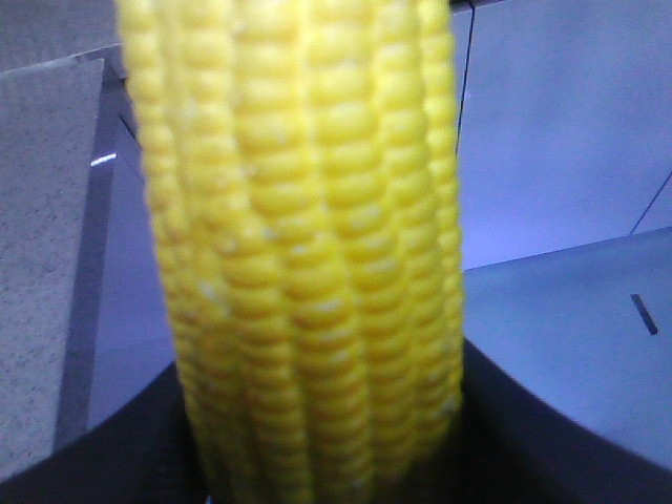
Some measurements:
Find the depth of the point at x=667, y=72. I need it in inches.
28.2 inches.
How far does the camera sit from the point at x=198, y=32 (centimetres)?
6.4 centimetres.
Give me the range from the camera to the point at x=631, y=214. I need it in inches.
45.1 inches.
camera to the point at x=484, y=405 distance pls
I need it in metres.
0.079 metres.
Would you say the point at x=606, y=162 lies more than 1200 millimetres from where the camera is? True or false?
False.
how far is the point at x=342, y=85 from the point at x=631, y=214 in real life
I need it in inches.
50.1 inches.
